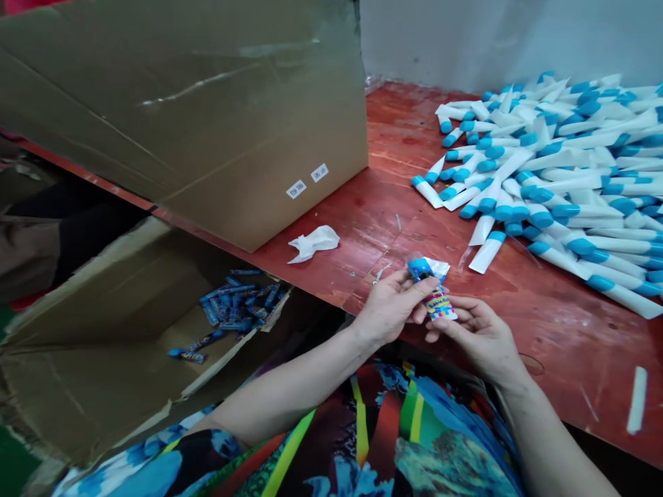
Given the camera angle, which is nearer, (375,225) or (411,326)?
(411,326)

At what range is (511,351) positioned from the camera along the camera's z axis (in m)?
0.217

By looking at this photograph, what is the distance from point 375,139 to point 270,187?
39.6 centimetres

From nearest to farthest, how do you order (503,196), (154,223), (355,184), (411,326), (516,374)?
(516,374), (411,326), (503,196), (355,184), (154,223)

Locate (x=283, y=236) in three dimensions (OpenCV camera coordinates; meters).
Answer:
(-0.096, -0.033, 0.465)

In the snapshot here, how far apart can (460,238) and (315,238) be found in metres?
0.285

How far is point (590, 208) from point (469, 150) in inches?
11.38

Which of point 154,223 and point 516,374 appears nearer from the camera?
point 516,374

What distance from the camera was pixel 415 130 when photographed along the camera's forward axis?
56.7 cm

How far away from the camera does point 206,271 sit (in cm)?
79.6

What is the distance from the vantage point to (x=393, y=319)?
24.2 centimetres

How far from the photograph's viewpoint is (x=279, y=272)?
1.437 feet

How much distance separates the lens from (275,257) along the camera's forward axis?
1.490 feet

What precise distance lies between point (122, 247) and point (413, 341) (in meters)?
0.697

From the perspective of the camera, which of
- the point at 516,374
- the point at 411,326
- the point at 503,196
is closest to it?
the point at 516,374

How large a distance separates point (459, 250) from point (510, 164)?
0.264 m

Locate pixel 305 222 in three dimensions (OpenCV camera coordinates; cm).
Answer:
(-5.3, -7.4, 47.7)

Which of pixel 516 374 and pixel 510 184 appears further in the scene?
pixel 510 184

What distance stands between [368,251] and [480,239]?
214 millimetres

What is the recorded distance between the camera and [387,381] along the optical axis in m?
0.315

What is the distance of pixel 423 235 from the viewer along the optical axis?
41.4cm

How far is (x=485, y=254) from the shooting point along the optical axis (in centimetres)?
35.2

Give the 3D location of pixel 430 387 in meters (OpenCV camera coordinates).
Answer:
(0.152, 0.284, 0.314)
